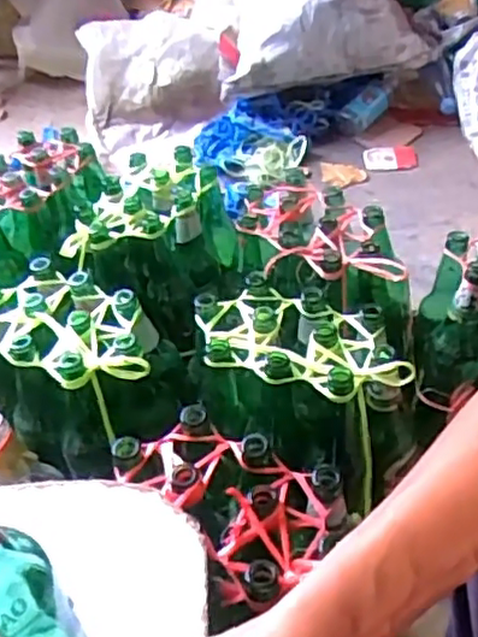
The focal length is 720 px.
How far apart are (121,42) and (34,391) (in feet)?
3.101

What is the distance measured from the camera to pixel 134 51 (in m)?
1.482

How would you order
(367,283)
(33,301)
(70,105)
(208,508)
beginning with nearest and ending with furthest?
(208,508), (33,301), (367,283), (70,105)

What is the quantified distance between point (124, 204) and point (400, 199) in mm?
542

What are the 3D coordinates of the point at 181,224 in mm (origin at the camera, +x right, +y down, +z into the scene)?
(-76, -123, 936)

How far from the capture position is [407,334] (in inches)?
41.52

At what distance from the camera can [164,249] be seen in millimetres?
973

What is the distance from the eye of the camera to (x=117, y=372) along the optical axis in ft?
2.451

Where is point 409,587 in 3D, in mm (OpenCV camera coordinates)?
(81, 126, 345)

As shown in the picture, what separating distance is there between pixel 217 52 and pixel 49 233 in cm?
63.6

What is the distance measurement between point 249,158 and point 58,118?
535mm

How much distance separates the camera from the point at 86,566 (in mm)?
557

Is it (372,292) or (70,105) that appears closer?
(372,292)

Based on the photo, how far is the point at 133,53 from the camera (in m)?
1.484

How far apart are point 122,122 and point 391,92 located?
0.565m

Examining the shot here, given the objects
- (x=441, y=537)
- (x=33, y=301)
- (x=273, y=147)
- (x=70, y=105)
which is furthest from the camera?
(x=70, y=105)

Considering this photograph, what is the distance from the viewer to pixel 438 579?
1.133 ft

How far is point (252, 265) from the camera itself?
0.978m

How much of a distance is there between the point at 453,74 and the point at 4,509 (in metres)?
1.240

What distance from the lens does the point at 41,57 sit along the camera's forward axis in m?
1.637

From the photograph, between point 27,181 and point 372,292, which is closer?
point 372,292

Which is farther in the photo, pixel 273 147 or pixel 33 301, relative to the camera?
pixel 273 147

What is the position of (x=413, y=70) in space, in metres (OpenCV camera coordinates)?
(0.367, -0.521, 1.463)
